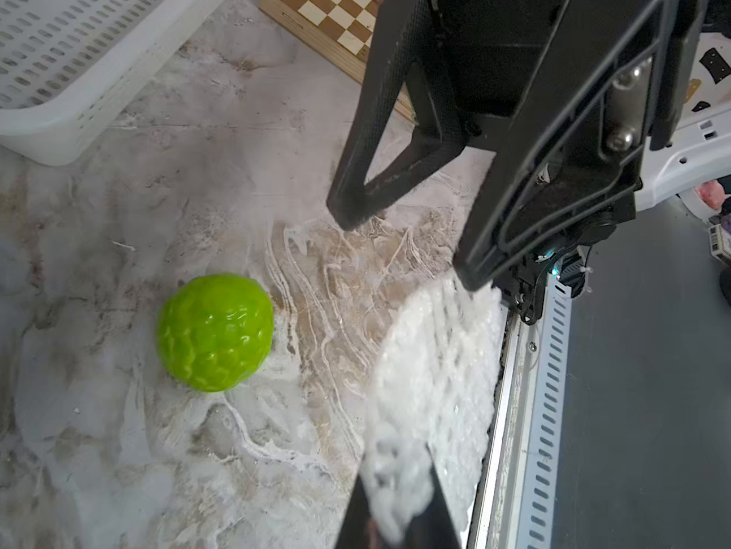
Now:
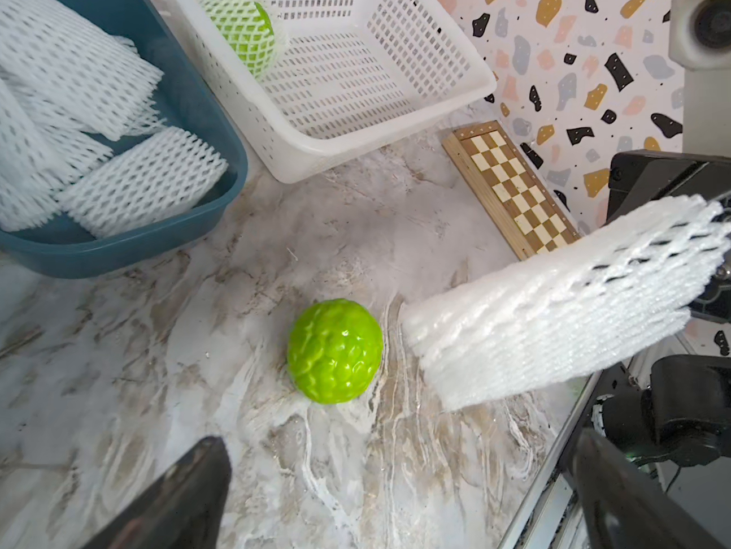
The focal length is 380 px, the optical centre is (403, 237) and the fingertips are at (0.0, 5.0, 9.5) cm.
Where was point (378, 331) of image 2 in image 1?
[259, 283]
